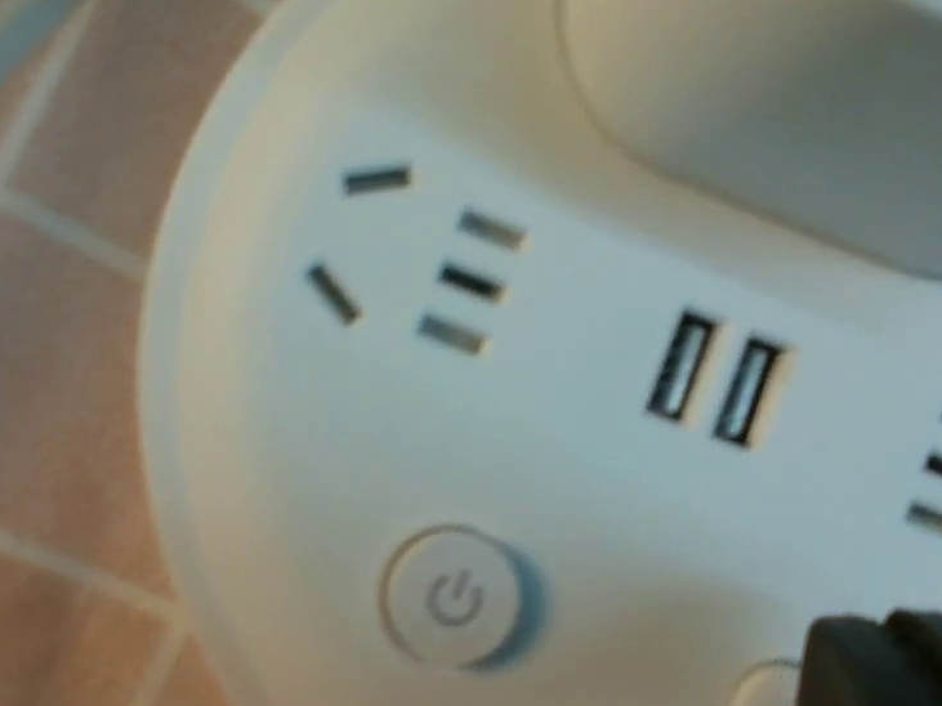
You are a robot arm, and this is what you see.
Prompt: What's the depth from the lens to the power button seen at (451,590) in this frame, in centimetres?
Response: 12.9

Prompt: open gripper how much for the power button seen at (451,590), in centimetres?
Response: 1.5

